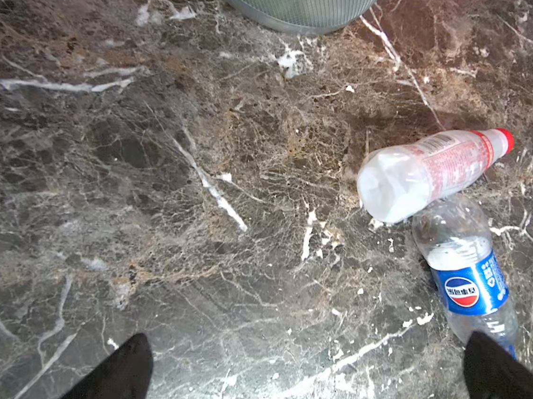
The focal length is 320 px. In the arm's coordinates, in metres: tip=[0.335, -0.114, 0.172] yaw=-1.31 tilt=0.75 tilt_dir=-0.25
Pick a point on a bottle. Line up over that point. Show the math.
Bottle: pixel (407, 174)
Spot straight below the gripper: (212, 277)
Error right in the image ≈ 0.127 m
Error up in the image ≈ 0.071 m
Image right, in the arm's axes = (cos(yaw), sin(yaw)) = (cos(-1.31), sin(-1.31)) = (0.258, -0.966)
Image up, in the arm's axes = (-sin(yaw), cos(yaw)) = (0.966, 0.258)
Move = error right * image right + error up * image up = 0.127 * (0.258, -0.966) + 0.071 * (0.966, 0.258) = (0.101, -0.104) m
Target = tip + move = (0.335, -0.114) + (0.101, -0.104) = (0.436, -0.218) m
Length of the move = sqrt(0.101^2 + (-0.104)^2) = 0.145 m
Lined up already (within 0.02 m)? 0.145 >= 0.02, so no
